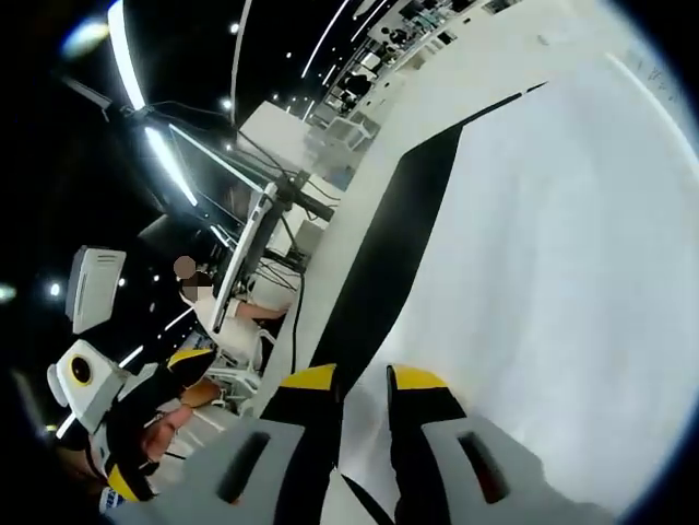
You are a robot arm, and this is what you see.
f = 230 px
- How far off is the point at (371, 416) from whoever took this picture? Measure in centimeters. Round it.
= 11
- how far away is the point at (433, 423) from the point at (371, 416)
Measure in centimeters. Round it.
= 6
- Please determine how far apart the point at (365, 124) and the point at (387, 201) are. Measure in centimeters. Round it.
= 287
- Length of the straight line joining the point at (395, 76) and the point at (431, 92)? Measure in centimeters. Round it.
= 210
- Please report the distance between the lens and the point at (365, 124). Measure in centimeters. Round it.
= 253
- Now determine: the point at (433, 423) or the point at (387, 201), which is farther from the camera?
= point at (387, 201)
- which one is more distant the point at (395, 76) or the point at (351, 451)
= point at (395, 76)
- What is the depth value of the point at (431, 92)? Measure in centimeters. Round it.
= 32
